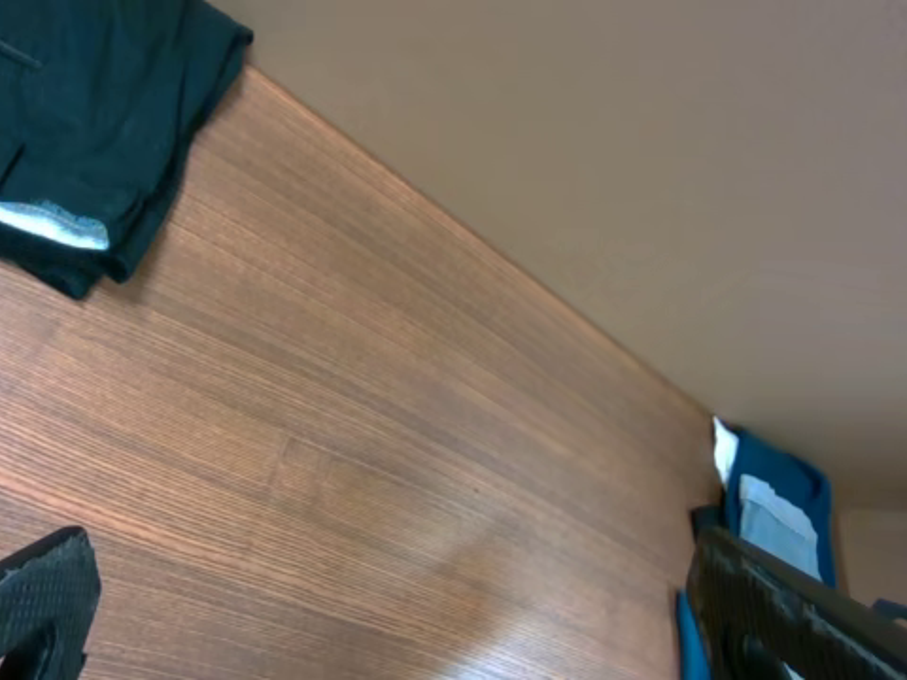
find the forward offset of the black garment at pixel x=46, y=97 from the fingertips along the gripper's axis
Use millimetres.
It's 321 millimetres.
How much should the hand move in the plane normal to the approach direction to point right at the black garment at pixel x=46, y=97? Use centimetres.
Shift 21.1 centimetres to the left and 4.3 centimetres up.
